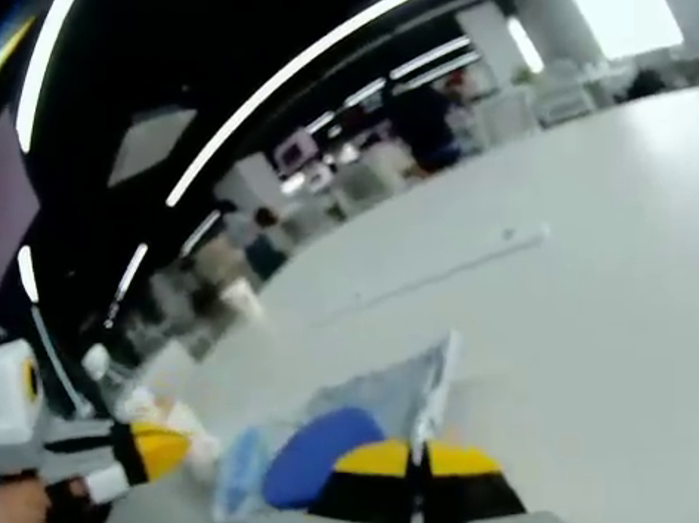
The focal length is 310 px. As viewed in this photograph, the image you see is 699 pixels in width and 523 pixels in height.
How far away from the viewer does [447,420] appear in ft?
0.518

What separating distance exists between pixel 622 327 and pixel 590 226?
0.135 m

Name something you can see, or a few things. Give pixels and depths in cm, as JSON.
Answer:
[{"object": "packet", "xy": [413, 384], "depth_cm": 16.1}]

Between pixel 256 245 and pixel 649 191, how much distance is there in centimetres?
349.2

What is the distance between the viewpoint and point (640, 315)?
120mm

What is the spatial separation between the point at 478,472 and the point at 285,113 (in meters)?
4.963

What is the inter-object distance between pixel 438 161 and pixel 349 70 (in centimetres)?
300.0

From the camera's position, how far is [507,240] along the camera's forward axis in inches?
11.62

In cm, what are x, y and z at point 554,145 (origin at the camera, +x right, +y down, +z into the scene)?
(39.3, -25.1, 50.3)

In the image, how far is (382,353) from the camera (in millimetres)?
262

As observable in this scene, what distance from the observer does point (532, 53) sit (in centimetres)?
340.1

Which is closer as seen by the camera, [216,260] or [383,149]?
[383,149]

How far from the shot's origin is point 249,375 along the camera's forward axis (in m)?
0.417

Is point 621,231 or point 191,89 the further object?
point 191,89

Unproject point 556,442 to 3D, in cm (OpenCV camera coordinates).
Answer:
(9.1, 8.2, 10.2)

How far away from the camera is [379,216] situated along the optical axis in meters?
0.797

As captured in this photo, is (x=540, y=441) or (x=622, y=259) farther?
(x=622, y=259)

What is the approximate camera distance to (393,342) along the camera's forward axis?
266mm
